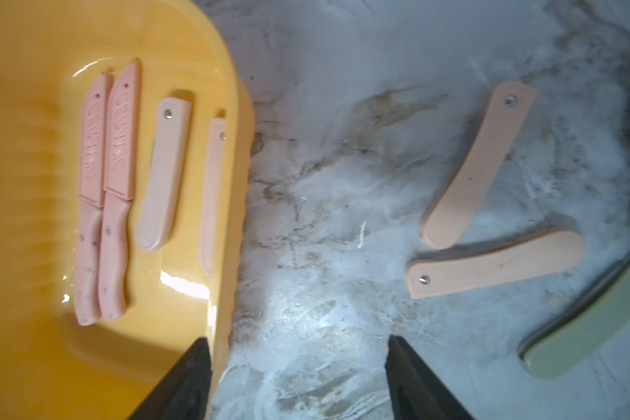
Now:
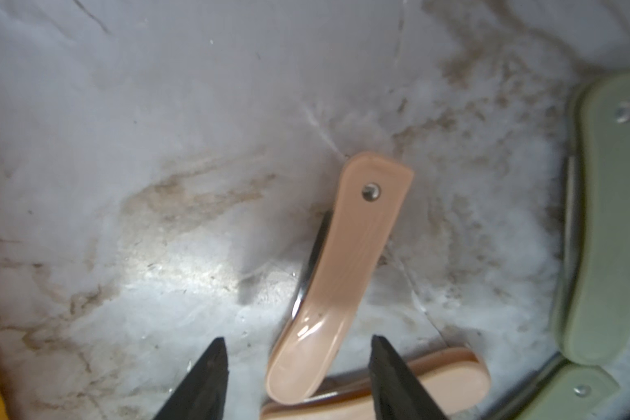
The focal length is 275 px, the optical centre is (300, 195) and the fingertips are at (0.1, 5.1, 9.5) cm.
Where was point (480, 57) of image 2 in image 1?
[576, 35]
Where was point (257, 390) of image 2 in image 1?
[406, 250]
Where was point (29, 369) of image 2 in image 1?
[259, 214]
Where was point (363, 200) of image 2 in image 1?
[505, 105]
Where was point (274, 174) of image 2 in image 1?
[447, 94]
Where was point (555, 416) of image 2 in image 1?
out of view
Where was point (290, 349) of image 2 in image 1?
[443, 208]
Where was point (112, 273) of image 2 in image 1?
[334, 149]
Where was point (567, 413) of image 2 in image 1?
out of view
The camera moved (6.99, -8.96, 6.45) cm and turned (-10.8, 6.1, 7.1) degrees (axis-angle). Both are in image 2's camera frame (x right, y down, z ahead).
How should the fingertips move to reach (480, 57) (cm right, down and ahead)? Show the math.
Same point in image 1: (576, 35)
Lens distortion: small, but non-square pixels can throw off triangulation
Estimated depth ~ 8.2 cm
Right of the camera ~ 5.4 cm
Down from the camera ~ -3.9 cm
From the fingertips = (right, down, depth) - fingertips = (5.4, -3.9, 8.2) - (0.1, 5.1, 9.5) = (5.3, -9.0, -1.3) cm
Would the fingertips close on that exact spot? no
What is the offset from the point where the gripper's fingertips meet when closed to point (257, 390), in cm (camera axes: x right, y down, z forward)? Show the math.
Same point in image 1: (406, 250)
Lens distortion: small
Without the rotation = (406, 250) rotated by (10.8, -6.1, -7.1) degrees = (375, 186)
Disparity in y = 186 - 390 = -204 px
Pixels from centre = 186 - 195 = -9 px
Depth = (focal length * move down - pixels from centre * move ahead) / disparity = (275 * (-8.96) - (-9) * 6.45) / (-204) = (-2464 - (-58.05)) / (-204) = -2405.95 / (-204) = 11.8 cm
Right of the camera ~ -1.8 cm
Down from the camera ~ 7.8 cm
From the fingertips = (right, down, depth) - fingertips = (-1.8, 7.8, 11.8) - (0.1, 5.1, 9.5) = (-1.9, 2.7, 2.3) cm
Would the fingertips close on that exact spot? no
